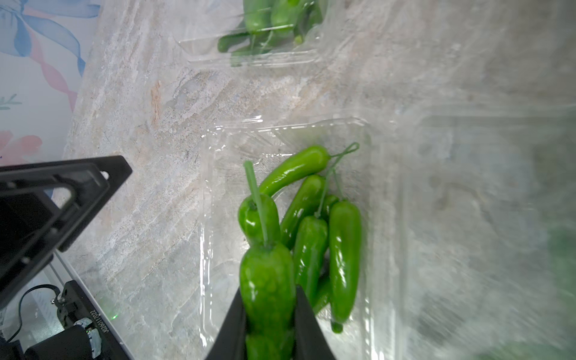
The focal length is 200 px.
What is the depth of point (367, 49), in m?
0.170
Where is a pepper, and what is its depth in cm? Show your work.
Position in the image: (345, 229)
Endpoints: (329, 266), (359, 266)
Span in pixels = 359 − 329 = 30 px
Physical span ≈ 2.0 cm
Distance = focal length × physical span ÷ span in pixels = 200 × 2.0 ÷ 30 = 13.3 cm
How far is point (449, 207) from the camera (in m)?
0.146
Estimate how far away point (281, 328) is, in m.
0.071
